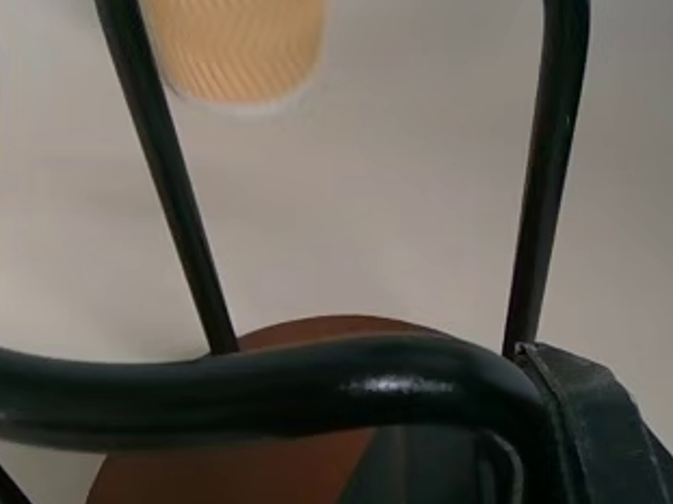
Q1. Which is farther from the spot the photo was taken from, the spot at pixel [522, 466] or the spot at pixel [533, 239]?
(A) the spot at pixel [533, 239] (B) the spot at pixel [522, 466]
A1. A

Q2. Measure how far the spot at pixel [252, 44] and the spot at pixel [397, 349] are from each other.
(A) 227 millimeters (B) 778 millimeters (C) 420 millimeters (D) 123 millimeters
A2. A

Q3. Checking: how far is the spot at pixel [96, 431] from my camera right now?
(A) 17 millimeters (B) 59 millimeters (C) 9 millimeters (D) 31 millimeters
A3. B

